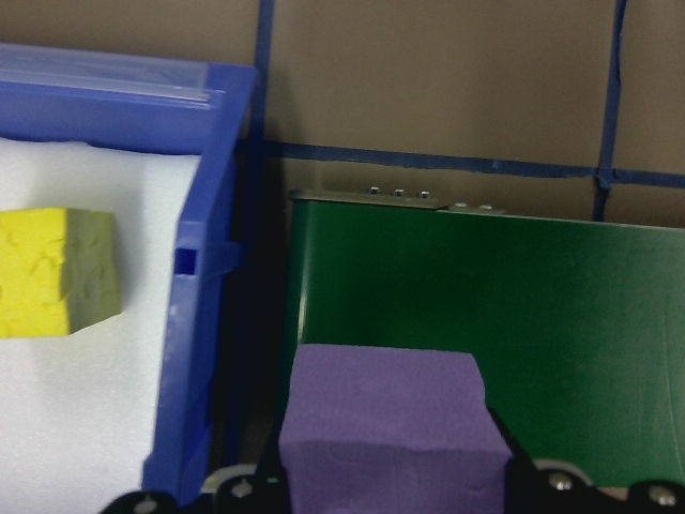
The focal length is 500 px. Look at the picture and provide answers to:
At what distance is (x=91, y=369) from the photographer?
0.32m

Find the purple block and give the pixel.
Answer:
(390,433)

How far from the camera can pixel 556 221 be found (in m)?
0.29

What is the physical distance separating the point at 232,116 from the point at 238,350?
0.17m

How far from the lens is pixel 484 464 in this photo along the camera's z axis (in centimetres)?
12.4

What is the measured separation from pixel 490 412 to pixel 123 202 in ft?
0.88

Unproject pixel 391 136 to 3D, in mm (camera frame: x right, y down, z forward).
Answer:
(32, -88, 360)

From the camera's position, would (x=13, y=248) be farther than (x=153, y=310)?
No

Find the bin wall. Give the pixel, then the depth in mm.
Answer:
(204,300), 238 mm

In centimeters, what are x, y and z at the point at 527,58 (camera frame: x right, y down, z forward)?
(13.1, -14.4, 35.9)

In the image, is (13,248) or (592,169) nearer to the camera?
(13,248)

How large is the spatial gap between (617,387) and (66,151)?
0.37m

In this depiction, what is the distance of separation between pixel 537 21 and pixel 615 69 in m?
0.07

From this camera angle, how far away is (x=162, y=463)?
8.73 inches

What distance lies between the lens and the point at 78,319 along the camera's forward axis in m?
0.27

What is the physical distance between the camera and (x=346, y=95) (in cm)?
35.8

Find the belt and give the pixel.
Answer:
[481, 353]

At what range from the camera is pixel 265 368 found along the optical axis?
357 mm

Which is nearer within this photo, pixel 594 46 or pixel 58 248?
pixel 58 248

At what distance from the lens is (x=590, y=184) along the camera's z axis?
0.37 m
